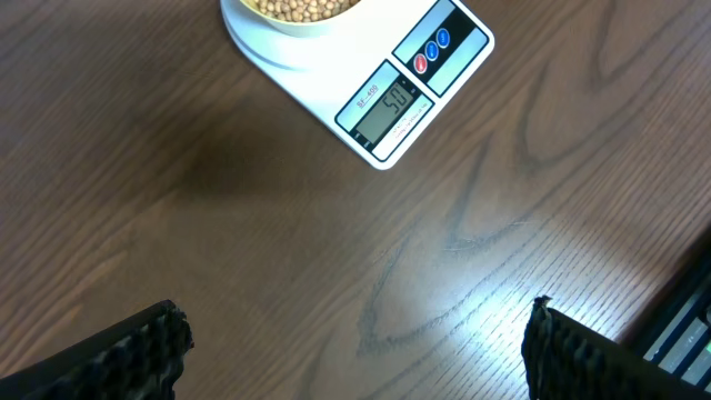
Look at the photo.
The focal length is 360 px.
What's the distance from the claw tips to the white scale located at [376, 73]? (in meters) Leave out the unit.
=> 0.244
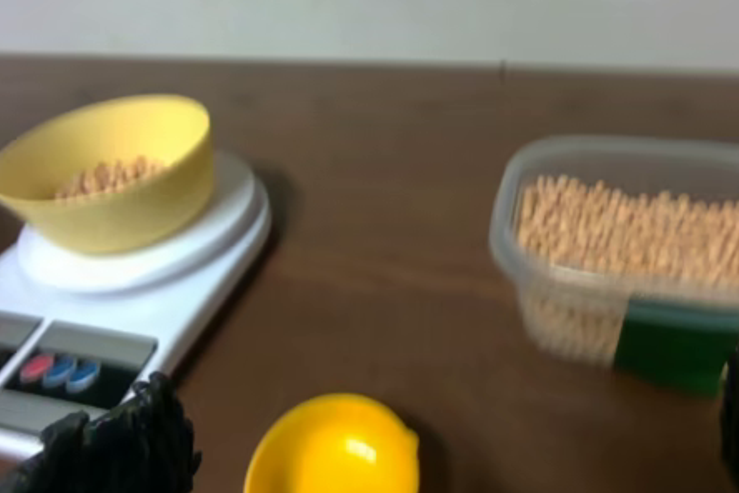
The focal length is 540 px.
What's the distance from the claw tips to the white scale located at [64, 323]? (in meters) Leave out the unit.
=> 0.272
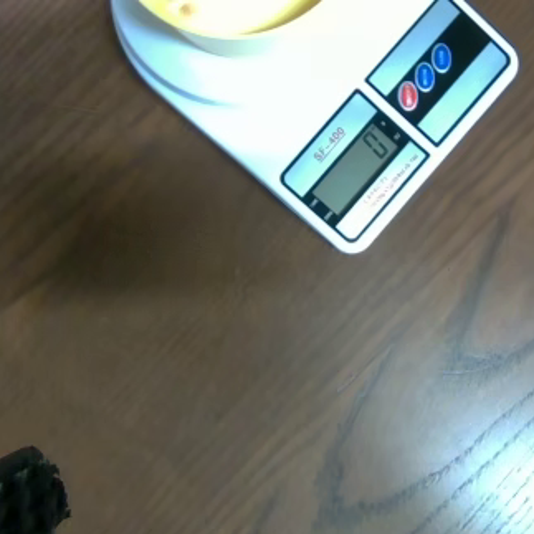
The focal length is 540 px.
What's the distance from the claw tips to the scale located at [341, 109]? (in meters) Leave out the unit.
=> 0.244
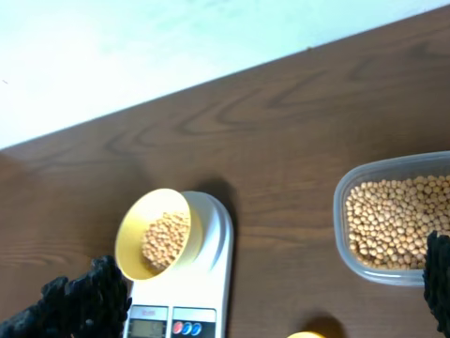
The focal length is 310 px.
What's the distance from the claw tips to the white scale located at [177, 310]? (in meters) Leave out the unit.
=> 0.346
